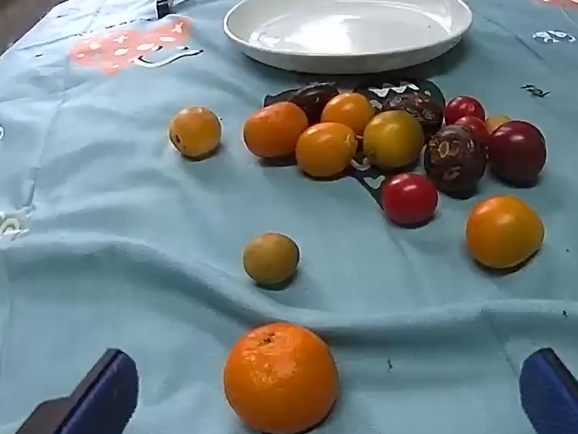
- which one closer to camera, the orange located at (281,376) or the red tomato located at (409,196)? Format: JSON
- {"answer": "orange"}
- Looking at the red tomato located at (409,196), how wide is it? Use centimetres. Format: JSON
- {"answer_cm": 3}
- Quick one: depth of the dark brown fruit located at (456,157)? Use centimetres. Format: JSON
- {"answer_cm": 27}
